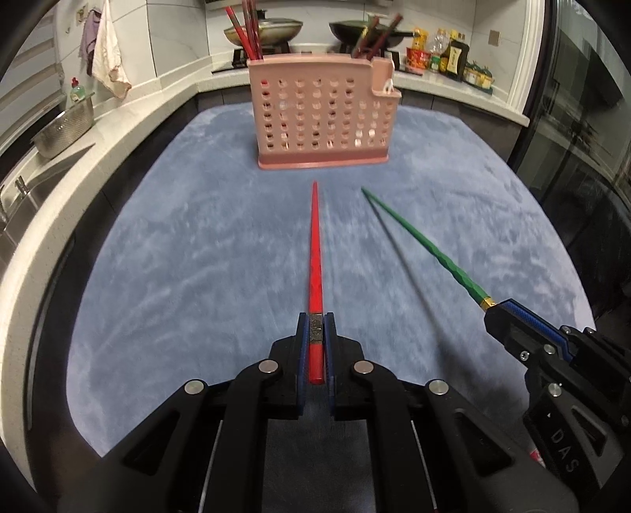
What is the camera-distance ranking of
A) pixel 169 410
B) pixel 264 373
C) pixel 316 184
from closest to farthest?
1. pixel 169 410
2. pixel 264 373
3. pixel 316 184

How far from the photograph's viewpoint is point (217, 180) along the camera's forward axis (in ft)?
0.97

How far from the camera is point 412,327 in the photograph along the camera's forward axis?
0.18 m

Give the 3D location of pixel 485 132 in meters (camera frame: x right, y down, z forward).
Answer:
(0.708, -0.516, 0.735)

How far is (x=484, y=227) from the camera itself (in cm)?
25.6

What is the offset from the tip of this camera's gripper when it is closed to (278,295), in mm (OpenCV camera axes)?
(-32, -1, 70)

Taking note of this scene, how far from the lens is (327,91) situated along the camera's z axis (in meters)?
0.23

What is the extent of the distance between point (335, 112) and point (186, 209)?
0.705ft

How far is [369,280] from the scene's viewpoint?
210 millimetres

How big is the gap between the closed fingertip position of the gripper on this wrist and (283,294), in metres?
0.08

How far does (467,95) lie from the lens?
60.8 centimetres

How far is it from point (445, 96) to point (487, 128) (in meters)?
0.28

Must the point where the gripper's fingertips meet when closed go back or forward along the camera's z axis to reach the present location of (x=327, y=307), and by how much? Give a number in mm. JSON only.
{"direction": "forward", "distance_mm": 65}

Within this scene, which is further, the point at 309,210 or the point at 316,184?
the point at 316,184

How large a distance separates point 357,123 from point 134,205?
32.7cm

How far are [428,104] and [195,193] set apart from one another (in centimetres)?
82.1

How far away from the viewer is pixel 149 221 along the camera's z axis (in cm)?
25.3

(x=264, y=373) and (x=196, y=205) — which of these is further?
(x=196, y=205)

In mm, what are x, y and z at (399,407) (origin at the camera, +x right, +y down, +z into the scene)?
(25, 46, 61)

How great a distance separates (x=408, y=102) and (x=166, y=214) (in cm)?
80.9

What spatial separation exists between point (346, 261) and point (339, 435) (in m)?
0.15

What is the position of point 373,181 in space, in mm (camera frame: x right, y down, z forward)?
(74, -96, 297)

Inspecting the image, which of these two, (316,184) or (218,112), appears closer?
(316,184)

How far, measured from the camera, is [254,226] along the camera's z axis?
9.68 inches

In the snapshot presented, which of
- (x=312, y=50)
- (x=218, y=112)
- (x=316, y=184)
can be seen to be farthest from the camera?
(x=312, y=50)

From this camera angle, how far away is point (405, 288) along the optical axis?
0.21 m

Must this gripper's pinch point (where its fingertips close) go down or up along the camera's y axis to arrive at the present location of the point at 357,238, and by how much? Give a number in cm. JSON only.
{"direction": "up", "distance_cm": 5.3}
